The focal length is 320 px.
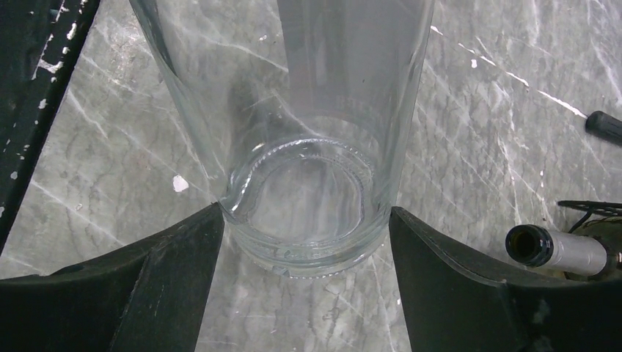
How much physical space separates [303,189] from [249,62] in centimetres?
9.0

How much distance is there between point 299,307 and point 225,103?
0.480ft

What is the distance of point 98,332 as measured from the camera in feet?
0.216

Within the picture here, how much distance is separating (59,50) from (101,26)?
1.01 inches

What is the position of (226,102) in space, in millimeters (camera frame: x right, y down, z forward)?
(-58, -46, 202)

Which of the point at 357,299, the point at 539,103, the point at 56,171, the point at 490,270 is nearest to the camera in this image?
the point at 490,270

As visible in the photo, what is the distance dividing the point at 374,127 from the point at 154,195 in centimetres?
15.3

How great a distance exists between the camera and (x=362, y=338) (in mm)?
238

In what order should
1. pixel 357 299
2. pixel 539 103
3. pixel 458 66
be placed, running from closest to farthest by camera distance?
1. pixel 357 299
2. pixel 458 66
3. pixel 539 103

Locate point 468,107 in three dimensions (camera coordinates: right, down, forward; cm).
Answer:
(12.5, -5.5, 26.1)

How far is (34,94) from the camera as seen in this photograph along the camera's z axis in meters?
0.170

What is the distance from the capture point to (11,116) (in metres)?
0.167

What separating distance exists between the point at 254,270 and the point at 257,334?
0.044 metres

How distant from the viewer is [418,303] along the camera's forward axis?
0.106m

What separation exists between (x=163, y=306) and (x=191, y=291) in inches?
0.79

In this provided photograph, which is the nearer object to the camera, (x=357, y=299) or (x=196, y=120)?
(x=196, y=120)

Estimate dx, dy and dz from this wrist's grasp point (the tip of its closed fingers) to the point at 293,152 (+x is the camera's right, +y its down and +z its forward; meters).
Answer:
(-0.010, -0.034, 0.065)

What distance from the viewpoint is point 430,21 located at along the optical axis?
247mm

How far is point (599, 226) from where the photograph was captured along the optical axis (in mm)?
256

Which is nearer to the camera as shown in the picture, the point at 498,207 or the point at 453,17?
the point at 453,17

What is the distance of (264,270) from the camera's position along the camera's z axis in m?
0.213

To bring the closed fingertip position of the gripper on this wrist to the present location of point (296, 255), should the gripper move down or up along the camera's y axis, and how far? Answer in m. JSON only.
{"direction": "down", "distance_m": 0.036}

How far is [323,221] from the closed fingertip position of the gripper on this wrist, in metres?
0.073

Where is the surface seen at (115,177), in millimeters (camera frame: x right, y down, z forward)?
(-117, 2, 184)

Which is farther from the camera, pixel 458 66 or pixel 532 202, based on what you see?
pixel 532 202

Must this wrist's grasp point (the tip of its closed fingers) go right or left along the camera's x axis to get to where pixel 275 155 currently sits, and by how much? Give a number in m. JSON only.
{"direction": "left", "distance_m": 0.022}

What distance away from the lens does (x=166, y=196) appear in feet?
0.632
